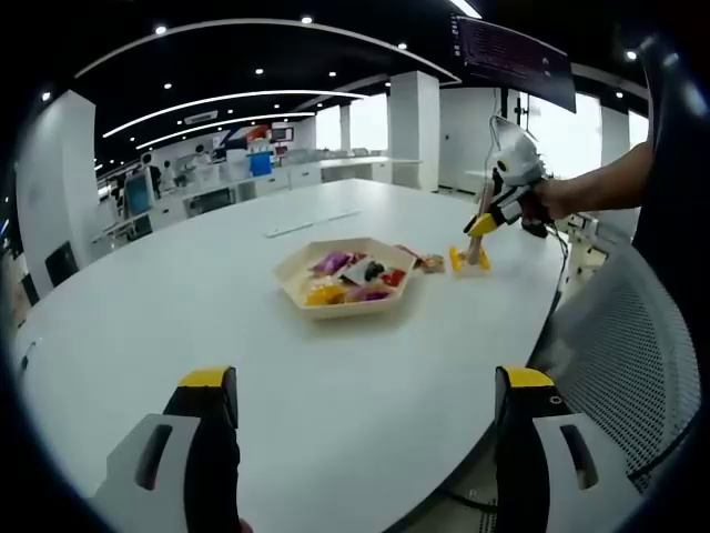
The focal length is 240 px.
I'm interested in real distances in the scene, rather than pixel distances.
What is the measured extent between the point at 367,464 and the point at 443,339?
169mm

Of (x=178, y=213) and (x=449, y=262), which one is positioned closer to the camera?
(x=449, y=262)

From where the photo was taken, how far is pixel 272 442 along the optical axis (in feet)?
0.50

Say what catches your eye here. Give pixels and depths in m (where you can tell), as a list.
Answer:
- small brown snack (432, 264): 0.404 m
- grey mesh chair (621, 355)
- beige hexagonal tray (300, 291): 0.331 m
- round white table (222, 333): 0.268 m
- yellow-orange snack packet (460, 261): 0.388 m

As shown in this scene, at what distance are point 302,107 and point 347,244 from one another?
270.51 inches

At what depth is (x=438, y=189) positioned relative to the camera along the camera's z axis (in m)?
4.72

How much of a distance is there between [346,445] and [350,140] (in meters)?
6.51

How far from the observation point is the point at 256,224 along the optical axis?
66.8 cm

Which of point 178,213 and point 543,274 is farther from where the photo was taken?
point 178,213

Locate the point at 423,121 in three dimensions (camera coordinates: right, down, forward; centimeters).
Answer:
(105.9, -267.4, 353.2)

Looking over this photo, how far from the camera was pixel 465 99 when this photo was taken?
3586 mm

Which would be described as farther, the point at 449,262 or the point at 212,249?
the point at 212,249

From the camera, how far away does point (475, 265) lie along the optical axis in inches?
15.11

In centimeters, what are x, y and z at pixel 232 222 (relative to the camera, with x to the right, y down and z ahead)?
(-46.2, -16.5, 71.6)

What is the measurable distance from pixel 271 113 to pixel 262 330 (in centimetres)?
731.5

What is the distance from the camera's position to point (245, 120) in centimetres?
514.2

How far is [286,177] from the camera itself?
2.33 m

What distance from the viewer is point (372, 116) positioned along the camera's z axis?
4.94 metres
